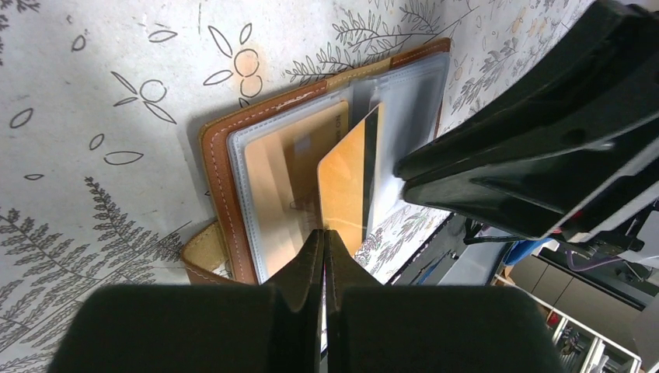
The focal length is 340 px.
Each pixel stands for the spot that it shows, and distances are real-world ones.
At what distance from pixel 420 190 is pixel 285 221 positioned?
71 millimetres

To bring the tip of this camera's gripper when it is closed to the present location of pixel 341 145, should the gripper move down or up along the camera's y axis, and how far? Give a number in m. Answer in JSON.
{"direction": "up", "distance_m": 0.037}

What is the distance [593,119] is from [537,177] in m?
0.039

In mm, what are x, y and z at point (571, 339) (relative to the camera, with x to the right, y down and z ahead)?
(2630, 1631, 3612)

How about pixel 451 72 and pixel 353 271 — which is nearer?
pixel 353 271

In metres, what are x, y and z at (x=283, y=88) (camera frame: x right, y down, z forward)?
(-0.018, -0.038, 0.126)

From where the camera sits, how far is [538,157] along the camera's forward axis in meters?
0.146

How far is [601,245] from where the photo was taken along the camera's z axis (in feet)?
1.176

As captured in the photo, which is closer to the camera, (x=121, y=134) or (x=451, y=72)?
(x=121, y=134)

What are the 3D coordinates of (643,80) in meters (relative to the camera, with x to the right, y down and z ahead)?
(0.118, -0.041, 0.125)

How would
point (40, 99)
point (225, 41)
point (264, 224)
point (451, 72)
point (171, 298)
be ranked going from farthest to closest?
point (451, 72), point (264, 224), point (225, 41), point (40, 99), point (171, 298)

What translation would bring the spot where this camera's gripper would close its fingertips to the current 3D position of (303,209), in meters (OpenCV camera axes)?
(-0.011, -0.010, 0.005)

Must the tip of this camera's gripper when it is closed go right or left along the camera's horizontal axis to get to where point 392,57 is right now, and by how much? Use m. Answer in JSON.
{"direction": "right", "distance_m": 0.031}

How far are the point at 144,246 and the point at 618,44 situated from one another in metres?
0.206

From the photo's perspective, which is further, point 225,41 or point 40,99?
point 225,41

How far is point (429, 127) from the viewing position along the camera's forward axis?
20.8 cm

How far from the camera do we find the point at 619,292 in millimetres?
3868

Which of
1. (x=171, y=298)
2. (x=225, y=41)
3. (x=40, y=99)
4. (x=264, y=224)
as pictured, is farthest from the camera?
(x=264, y=224)

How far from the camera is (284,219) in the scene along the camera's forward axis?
0.147 metres

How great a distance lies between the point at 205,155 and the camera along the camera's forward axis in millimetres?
108

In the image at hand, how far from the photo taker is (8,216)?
0.268 ft

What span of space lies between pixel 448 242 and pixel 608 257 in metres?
0.180

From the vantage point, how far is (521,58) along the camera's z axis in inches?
12.26

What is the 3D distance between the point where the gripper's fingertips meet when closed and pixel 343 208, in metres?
0.017

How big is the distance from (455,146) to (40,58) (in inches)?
6.52

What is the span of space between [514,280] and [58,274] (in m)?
5.568

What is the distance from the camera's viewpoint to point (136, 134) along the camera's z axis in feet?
0.312
